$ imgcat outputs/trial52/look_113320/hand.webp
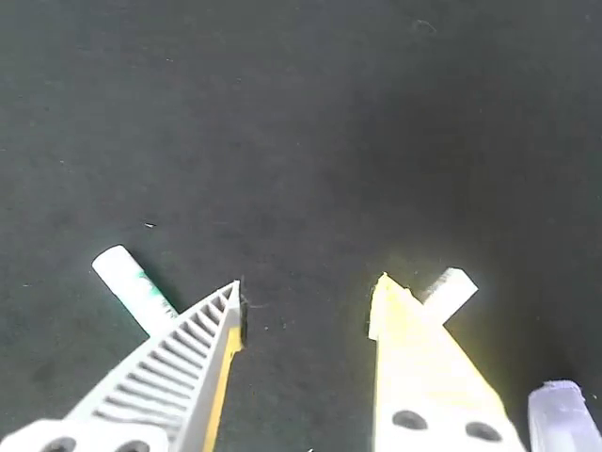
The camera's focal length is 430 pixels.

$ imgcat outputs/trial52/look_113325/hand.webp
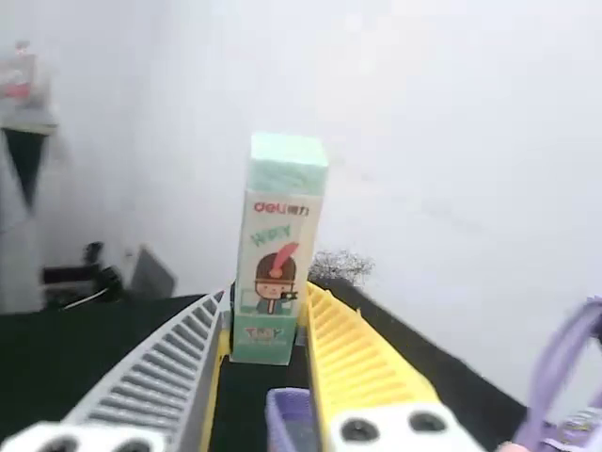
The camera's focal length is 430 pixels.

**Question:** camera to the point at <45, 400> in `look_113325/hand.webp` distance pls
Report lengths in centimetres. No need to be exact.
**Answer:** 43 cm

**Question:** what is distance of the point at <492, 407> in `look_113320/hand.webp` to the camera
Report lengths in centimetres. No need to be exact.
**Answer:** 8 cm

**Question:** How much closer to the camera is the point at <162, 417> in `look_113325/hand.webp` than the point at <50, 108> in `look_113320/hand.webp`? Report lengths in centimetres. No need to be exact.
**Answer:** 20 cm

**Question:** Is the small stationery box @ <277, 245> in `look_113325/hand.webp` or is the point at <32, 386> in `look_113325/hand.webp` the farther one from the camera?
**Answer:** the point at <32, 386> in `look_113325/hand.webp`

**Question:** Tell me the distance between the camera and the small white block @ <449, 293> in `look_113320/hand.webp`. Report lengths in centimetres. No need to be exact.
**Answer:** 26 cm

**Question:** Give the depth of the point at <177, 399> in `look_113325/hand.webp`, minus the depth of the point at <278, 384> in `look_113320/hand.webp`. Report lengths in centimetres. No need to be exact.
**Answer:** -17 cm

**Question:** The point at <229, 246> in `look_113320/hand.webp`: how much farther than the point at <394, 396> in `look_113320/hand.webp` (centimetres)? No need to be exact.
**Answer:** 19 cm

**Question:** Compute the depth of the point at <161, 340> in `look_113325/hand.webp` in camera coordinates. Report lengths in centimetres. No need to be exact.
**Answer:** 10 cm

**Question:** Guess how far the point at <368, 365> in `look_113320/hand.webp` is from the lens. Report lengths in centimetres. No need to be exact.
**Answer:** 26 cm

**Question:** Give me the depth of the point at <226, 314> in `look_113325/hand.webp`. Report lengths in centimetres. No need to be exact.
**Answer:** 12 cm

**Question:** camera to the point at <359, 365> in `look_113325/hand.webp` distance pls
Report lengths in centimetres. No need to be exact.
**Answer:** 10 cm

